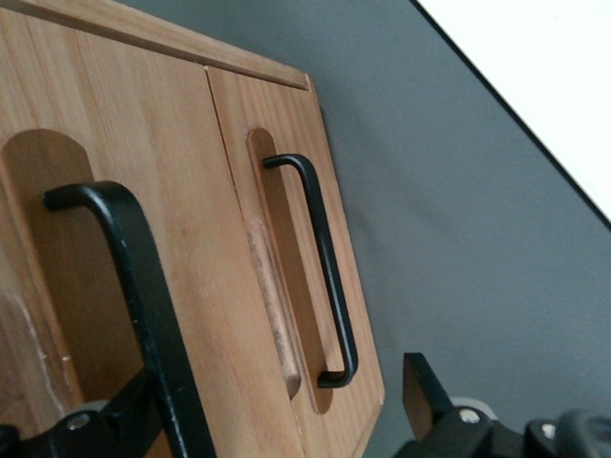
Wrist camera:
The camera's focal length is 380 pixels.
- in the picture how much farther away the spot at (x=417, y=340) is than the spot at (x=54, y=49)
Use centimetres. Format: JSON
- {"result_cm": 24.1}
- Is the spot at (x=259, y=228) less than 10cm out from the lens? Format: JSON
- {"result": false}
- What depth does the camera see the spot at (x=511, y=329) at? Use centimetres. Format: JSON
- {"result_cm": 34.1}
- Measured from the camera, is the spot at (x=537, y=85) farther than the spot at (x=420, y=259)? Format: JSON
- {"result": false}
- How much is the distance from the spot at (x=537, y=85) to the spot at (x=417, y=340)? Use centimetres. Format: JSON
- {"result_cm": 25.1}
